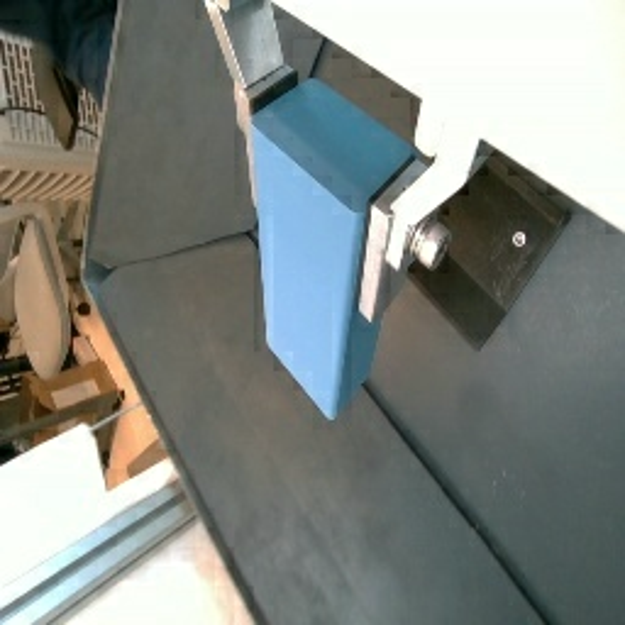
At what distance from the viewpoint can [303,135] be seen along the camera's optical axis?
0.127 meters

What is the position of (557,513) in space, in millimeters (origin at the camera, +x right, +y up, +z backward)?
(228, -137, -341)

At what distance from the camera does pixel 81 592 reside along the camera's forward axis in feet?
1.280

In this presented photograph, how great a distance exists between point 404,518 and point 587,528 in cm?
15.8

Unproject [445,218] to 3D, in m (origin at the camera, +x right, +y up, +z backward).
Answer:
(0.135, 0.068, -0.366)

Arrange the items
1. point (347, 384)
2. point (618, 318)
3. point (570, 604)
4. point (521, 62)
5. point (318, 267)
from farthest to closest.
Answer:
point (570, 604), point (618, 318), point (347, 384), point (318, 267), point (521, 62)

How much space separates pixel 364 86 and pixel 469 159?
13.94 inches

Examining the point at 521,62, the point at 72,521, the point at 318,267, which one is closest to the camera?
the point at 521,62

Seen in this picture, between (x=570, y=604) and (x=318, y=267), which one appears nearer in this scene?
(x=318, y=267)

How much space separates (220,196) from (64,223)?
2.312 metres

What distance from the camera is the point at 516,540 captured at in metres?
0.366

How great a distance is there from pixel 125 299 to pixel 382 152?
0.482 m

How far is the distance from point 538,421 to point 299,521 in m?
0.244

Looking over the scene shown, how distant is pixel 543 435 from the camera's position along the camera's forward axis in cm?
34.2

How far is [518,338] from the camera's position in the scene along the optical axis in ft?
1.130

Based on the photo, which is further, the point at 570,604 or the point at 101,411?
the point at 101,411

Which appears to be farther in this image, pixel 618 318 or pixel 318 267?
pixel 618 318

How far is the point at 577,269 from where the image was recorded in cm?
31.2

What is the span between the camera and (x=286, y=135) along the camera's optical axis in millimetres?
127

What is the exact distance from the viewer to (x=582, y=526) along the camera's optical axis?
33.1cm

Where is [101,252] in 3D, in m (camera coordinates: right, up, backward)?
(-0.288, 0.063, -0.534)

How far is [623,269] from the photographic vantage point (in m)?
0.295

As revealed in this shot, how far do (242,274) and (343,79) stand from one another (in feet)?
0.723
